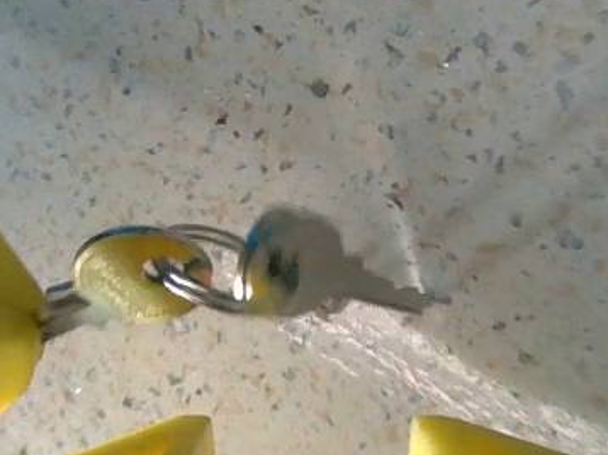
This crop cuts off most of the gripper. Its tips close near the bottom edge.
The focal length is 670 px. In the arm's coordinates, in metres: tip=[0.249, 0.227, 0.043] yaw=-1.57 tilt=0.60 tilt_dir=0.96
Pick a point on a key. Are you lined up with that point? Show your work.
Key: pixel (112, 287)
Spot straight below the gripper: (400, 368)
Gap right in the image: about -0.018 m
Gap up in the image: about 0.026 m
Image right, in the arm's axes = (cos(yaw), sin(yaw)) = (cos(-1.57), sin(-1.57)) = (0.001, -1.000)
Image up, in the arm's axes = (-sin(yaw), cos(yaw)) = (1.000, 0.001)
Move = gap right * image right + gap up * image up = -0.018 * (0.001, -1.000) + 0.026 * (1.000, 0.001) = (0.026, 0.018) m
New position = tip + move = (0.249, 0.227) + (0.026, 0.018) = (0.275, 0.245) m
Distance to move = sqrt(0.026^2 + 0.018^2) = 0.032 m
Lined up (within 0.02 m)? 0.032 >= 0.02, so no
